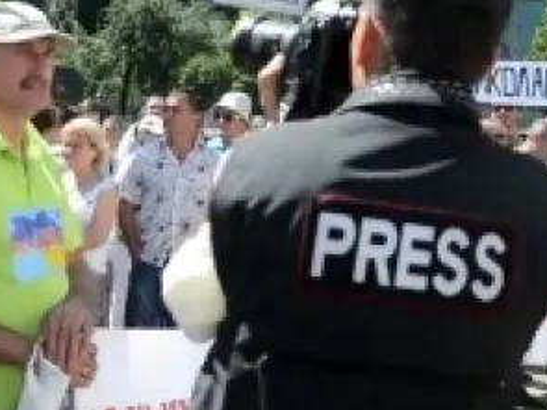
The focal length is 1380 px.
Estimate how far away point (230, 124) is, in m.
7.746
